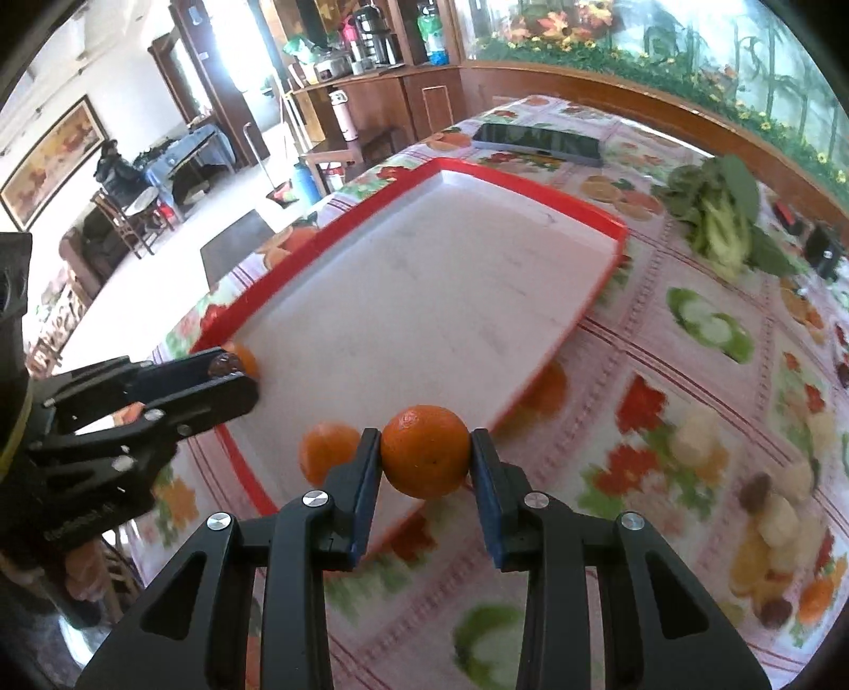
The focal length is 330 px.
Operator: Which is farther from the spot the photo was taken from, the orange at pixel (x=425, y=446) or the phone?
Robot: the phone
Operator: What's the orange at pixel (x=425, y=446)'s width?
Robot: 3.0cm
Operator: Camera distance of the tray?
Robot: 22.4cm
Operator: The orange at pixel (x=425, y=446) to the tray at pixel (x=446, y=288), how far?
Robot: 14.3cm
